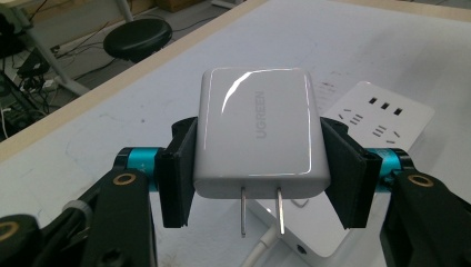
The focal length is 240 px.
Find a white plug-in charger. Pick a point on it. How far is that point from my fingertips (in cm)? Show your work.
Where the fingertips would meet: at (256, 149), depth ~ 11.4 cm
White plug-in charger: at (260, 148), depth ~ 9.1 cm
Forward = object depth - fingertip depth = 9.1 - 11.4 = -2.3 cm
Right of the fingertips ~ 0.0 cm
Down from the fingertips ~ -0.2 cm
Distance = sqrt(forward**2 + right**2 + down**2) = sqrt((-2.3)**2 + 0.0**2 + (-0.2)**2) = 2.3 cm
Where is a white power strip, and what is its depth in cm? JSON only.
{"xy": [384, 118], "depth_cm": 25.9}
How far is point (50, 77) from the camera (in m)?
1.612
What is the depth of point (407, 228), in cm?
5.9
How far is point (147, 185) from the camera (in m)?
0.067
